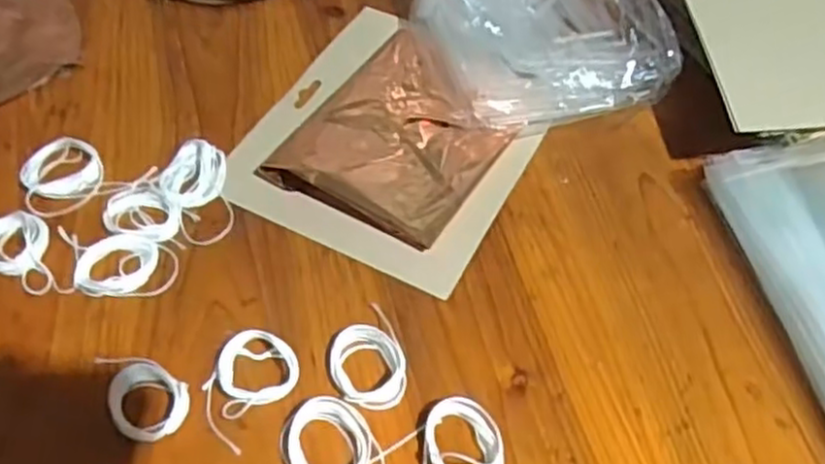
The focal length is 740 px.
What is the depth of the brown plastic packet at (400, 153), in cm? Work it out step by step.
Edge pixels: (283, 188), (428, 43)
Real span ≈ 12.6 cm
Span in the image = sqrt((428 - 283)^2 + (188 - 43)^2) = 205 px
Depth = focal length * real span / span in the image = 740 * 12.6 / 205 = 45.5 cm
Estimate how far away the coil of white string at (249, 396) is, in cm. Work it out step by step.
Edge pixels: (282, 339), (210, 428)
Real span ≈ 5.5 cm
Span in the image = sqrt((282 - 210)^2 + (428 - 339)^2) = 114 px
Depth = focal length * real span / span in the image = 740 * 5.5 / 114 = 35.7 cm
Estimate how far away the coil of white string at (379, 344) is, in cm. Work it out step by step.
Edge pixels: (372, 303), (372, 410)
Real span ≈ 5.3 cm
Span in the image = 410 - 303 = 107 px
Depth = focal length * real span / span in the image = 740 * 5.3 / 107 = 36.7 cm
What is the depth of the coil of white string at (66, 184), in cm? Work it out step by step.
Edge pixels: (19, 177), (104, 177)
Real span ≈ 5.0 cm
Span in the image = 104 - 19 = 85 px
Depth = focal length * real span / span in the image = 740 * 5.0 / 85 = 43.5 cm
